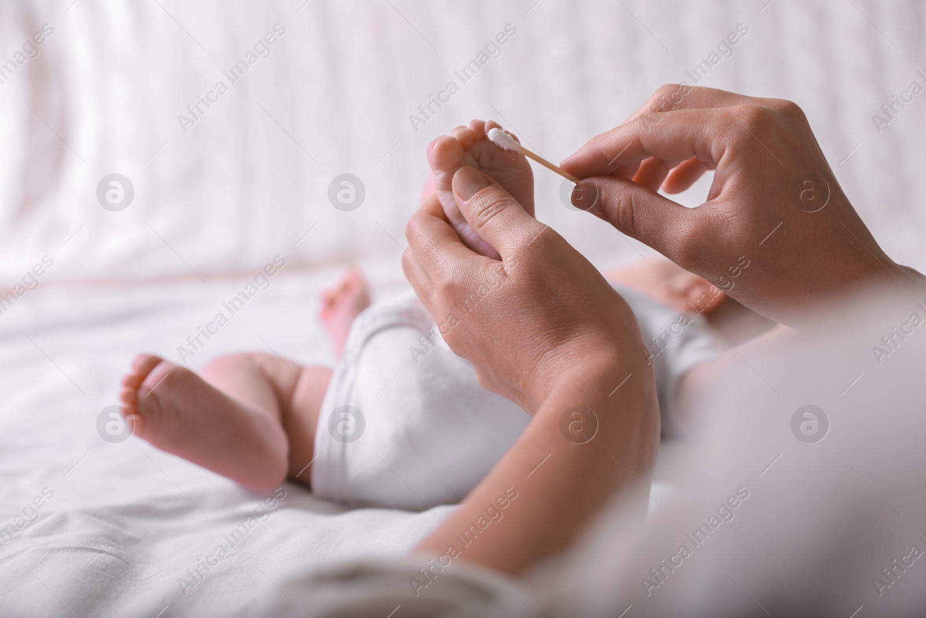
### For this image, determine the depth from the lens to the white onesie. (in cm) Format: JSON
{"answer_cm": 42.1}

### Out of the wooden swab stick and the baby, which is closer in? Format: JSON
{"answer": "wooden swab stick"}

